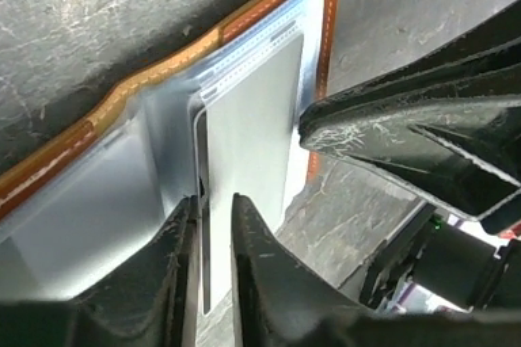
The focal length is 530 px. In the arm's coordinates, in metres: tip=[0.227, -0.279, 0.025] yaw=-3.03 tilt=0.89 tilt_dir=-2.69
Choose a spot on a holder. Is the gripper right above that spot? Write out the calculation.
Holder: pixel (225, 38)
Going straight down, the gripper lands at: (167, 182)
Gap right in the picture ≈ 0.016 m
Gap up in the picture ≈ 0.043 m
Picture right, in the arm's axes = (cos(yaw), sin(yaw)) = (cos(-3.03), sin(-3.03)) = (-0.994, -0.111)
Picture up, in the arm's axes = (-sin(yaw), cos(yaw)) = (0.111, -0.994)
Move = gap right × picture right + gap up × picture up = 0.016 × (-0.994, -0.111) + 0.043 × (0.111, -0.994) = (-0.011, -0.045) m
Target = tip + move = (0.227, -0.279) + (-0.011, -0.045) = (0.216, -0.324) m
Length of the move = √((-0.011)² + (-0.045)²) = 0.046 m
Lined up (within 0.02 m)? 0.046 ≥ 0.02, so no
